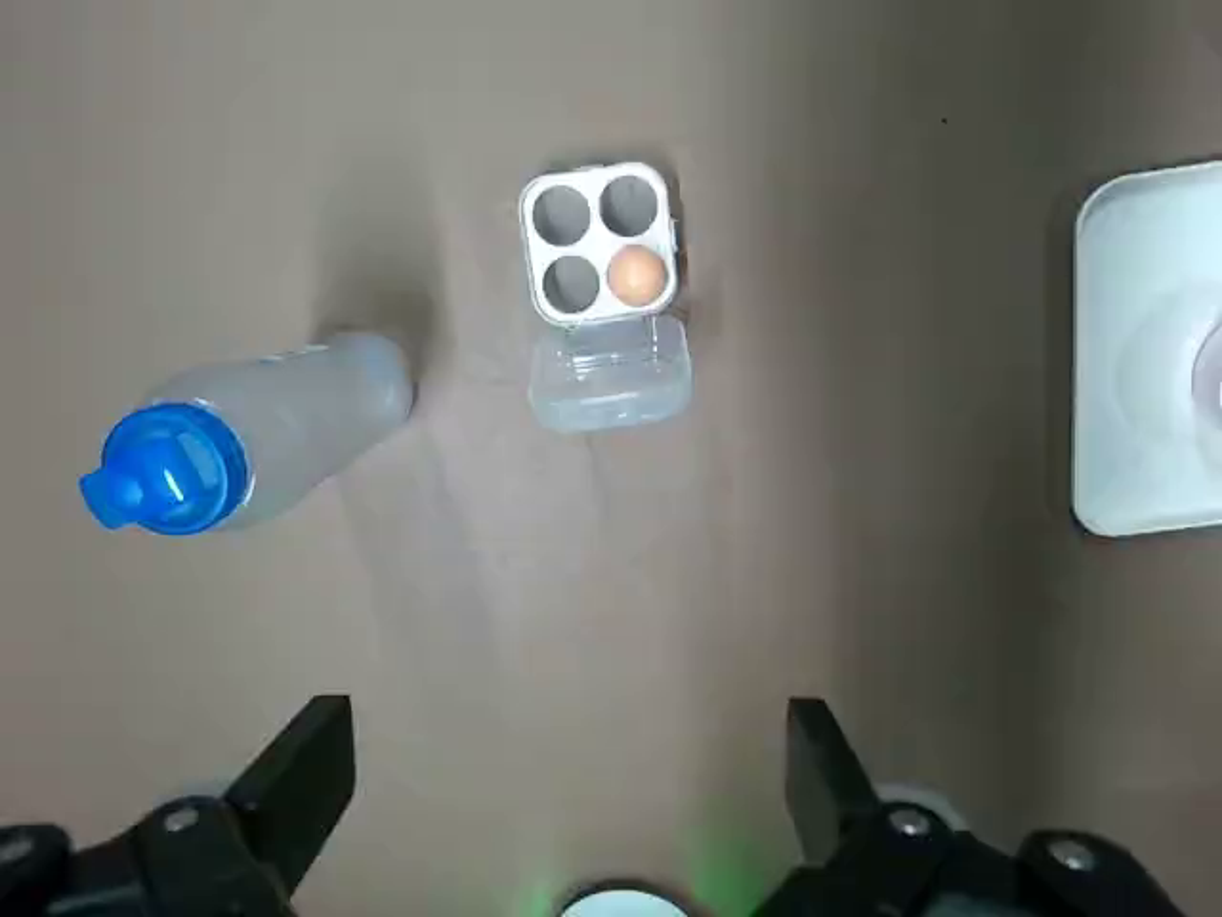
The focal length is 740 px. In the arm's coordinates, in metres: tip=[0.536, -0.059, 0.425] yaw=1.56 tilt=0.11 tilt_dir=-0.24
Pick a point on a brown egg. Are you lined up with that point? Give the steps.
Brown egg: at (634, 272)
Spot straight below the gripper: (626, 403)
Offset right in the picture ~ 0.007 m
Offset up in the picture ~ 0.097 m
Picture right, in the arm's axes = (cos(yaw), sin(yaw)) = (cos(1.56), sin(1.56)) = (0.011, 1.000)
Picture up, in the arm's axes = (-sin(yaw), cos(yaw)) = (-1.000, 0.011)
Move = offset right * picture right + offset up * picture up = 0.007 * (0.011, 1.000) + 0.097 * (-1.000, 0.011) = (-0.097, 0.008) m
Goal = tip + move = (0.536, -0.059) + (-0.097, 0.008) = (0.439, -0.051) m
Distance to move = sqrt((-0.097)**2 + 0.008**2) = 0.097 m
Lined up (within 0.02 m)? 0.097 >= 0.02, so no
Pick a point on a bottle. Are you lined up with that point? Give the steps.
Bottle: at (231, 440)
Spot straight below the gripper: (626, 403)
Offset right in the picture ~ -0.178 m
Offset up in the picture ~ 0.019 m, ignoring height (the point only appears below the landing spot because of the viewpoint)
Picture right, in the arm's axes = (cos(yaw), sin(yaw)) = (cos(1.56), sin(1.56)) = (0.011, 1.000)
Picture up, in the arm's axes = (-sin(yaw), cos(yaw)) = (-1.000, 0.011)
Move = offset right * picture right + offset up * picture up = -0.178 * (0.011, 1.000) + 0.019 * (-1.000, 0.011) = (-0.021, -0.178) m
Goal = tip + move = (0.536, -0.059) + (-0.021, -0.178) = (0.515, -0.237) m
Distance to move = sqrt((-0.021)**2 + (-0.178)**2) = 0.179 m
Lined up (within 0.02 m)? 0.179 >= 0.02, so no
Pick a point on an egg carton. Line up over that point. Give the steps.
Egg carton: at (579, 214)
Spot straight below the gripper: (626, 403)
Offset right in the picture ~ -0.032 m
Offset up in the picture ~ 0.137 m
Picture right, in the arm's axes = (cos(yaw), sin(yaw)) = (cos(1.56), sin(1.56)) = (0.011, 1.000)
Picture up, in the arm's axes = (-sin(yaw), cos(yaw)) = (-1.000, 0.011)
Move = offset right * picture right + offset up * picture up = -0.032 * (0.011, 1.000) + 0.137 * (-1.000, 0.011) = (-0.137, -0.030) m
Goal = tip + move = (0.536, -0.059) + (-0.137, -0.030) = (0.399, -0.089) m
Distance to move = sqrt((-0.137)**2 + (-0.030)**2) = 0.140 m
Already lined up (within 0.02 m)? 0.140 >= 0.02, so no
